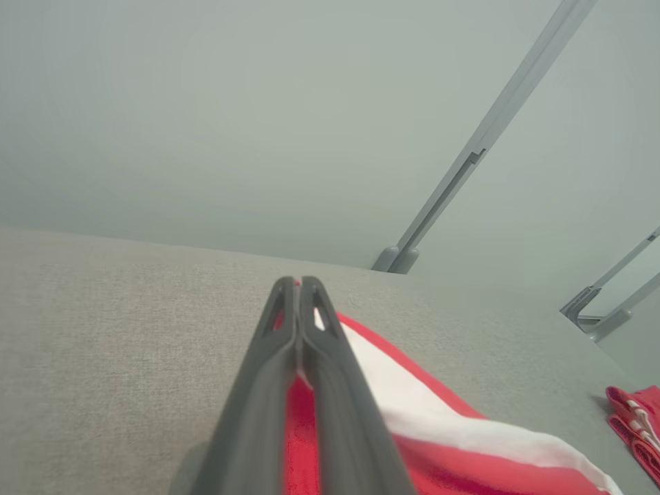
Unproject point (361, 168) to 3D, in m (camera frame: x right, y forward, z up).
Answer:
(0.055, 0.606, 0.140)

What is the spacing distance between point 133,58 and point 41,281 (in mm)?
299

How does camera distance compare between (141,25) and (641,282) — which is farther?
(641,282)

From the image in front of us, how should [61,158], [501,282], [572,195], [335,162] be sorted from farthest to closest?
[501,282]
[572,195]
[335,162]
[61,158]

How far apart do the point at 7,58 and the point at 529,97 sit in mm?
787

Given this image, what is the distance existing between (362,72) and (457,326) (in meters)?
0.372

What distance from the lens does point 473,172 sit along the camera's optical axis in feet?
2.340

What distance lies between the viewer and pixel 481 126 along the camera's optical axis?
2.110 feet

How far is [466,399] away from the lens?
0.951 ft

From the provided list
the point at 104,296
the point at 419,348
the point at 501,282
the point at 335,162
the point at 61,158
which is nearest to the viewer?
the point at 104,296

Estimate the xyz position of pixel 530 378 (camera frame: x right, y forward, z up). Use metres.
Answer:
(0.206, 0.366, -0.135)

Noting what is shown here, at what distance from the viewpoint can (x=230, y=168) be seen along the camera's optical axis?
1.683ft

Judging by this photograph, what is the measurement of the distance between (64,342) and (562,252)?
1.186 meters

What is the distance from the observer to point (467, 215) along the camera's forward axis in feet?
2.609

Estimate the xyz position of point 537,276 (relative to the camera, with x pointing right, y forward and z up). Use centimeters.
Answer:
(63.1, 108.0, -8.7)

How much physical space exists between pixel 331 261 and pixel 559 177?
0.567 meters

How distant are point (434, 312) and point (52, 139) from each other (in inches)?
20.15

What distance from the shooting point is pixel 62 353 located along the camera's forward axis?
0.177m

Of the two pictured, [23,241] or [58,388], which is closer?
[58,388]

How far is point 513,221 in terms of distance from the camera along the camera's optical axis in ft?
2.831

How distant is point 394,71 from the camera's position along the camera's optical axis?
20.17 inches

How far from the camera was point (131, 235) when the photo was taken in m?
0.517

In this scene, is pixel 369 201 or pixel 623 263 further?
pixel 623 263
